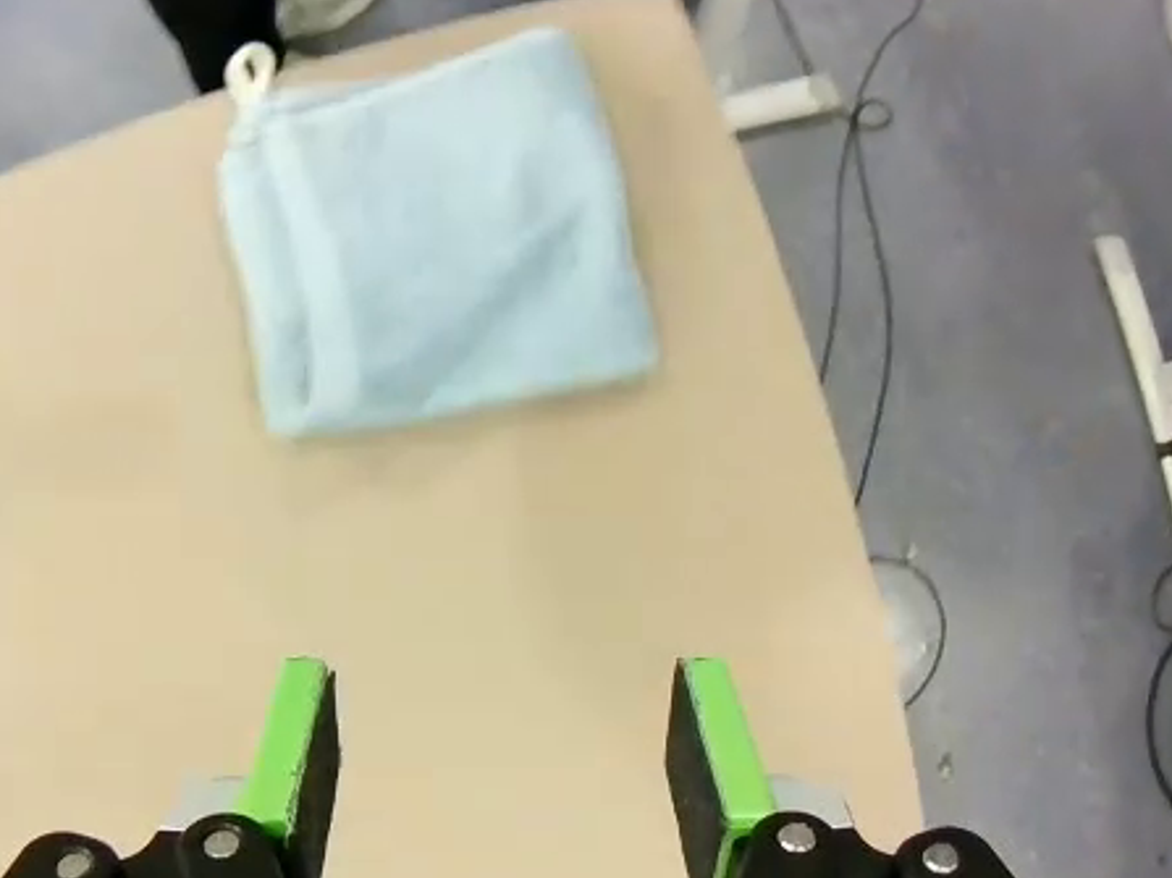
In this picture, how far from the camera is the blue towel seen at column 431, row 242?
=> about 42.5 cm
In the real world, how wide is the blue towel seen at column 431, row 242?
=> about 18.5 cm
